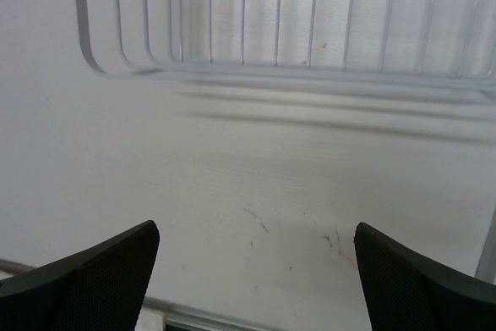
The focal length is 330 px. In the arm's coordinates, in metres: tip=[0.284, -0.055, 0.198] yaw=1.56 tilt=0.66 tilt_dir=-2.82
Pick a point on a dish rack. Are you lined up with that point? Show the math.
Dish rack: pixel (466, 40)
Spot straight below the gripper: (311, 159)
Error right in the picture ≈ 0.123 m
Error up in the picture ≈ 0.105 m
Picture right, in the arm's axes = (cos(yaw), sin(yaw)) = (cos(1.56), sin(1.56)) = (0.011, 1.000)
Picture up, in the arm's axes = (-sin(yaw), cos(yaw)) = (-1.000, 0.011)
Move = error right × picture right + error up × picture up = 0.123 × (0.011, 1.000) + 0.105 × (-1.000, 0.011) = (-0.104, 0.124) m
Goal = tip + move = (0.284, -0.055) + (-0.104, 0.124) = (0.180, 0.069) m
Length of the move = √((-0.104)² + 0.124²) = 0.162 m
Lined up (within 0.02 m)? 0.162 ≥ 0.02, so no
